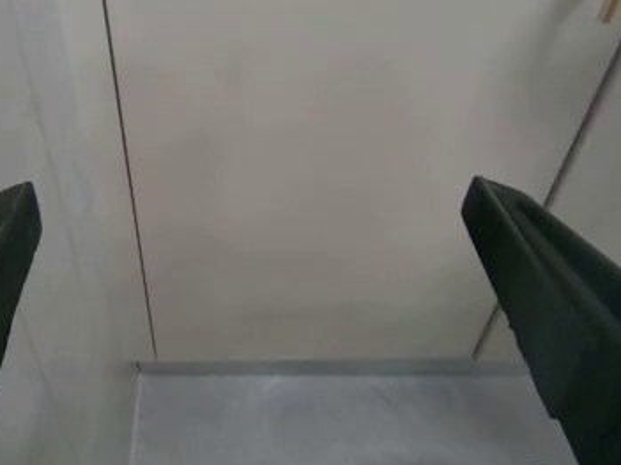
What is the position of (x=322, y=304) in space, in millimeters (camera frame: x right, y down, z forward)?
(12, 85, 692)

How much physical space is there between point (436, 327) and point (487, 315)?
2.43 inches

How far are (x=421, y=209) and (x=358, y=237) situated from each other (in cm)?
6.9

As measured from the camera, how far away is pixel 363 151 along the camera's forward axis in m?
0.56

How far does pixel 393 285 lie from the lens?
684 millimetres

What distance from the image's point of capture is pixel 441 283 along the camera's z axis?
696 millimetres

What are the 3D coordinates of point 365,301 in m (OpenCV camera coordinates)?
(0.061, 0.080, 0.697)

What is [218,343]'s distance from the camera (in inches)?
28.66

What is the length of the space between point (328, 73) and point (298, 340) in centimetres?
36.2

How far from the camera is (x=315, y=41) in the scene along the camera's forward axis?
477mm

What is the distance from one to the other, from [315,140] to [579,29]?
0.23 meters

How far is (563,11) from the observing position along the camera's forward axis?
0.49 m

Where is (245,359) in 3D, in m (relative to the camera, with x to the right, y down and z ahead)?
(-0.087, 0.167, 0.760)

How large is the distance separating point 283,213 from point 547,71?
26.3 centimetres

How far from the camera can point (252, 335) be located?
2.360ft

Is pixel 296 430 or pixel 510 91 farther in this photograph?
pixel 296 430

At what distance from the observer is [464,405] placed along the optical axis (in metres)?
0.83

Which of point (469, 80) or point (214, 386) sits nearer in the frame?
point (469, 80)

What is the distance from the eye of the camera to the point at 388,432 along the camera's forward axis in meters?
0.78

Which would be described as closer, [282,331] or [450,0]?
[450,0]

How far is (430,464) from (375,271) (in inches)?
11.11
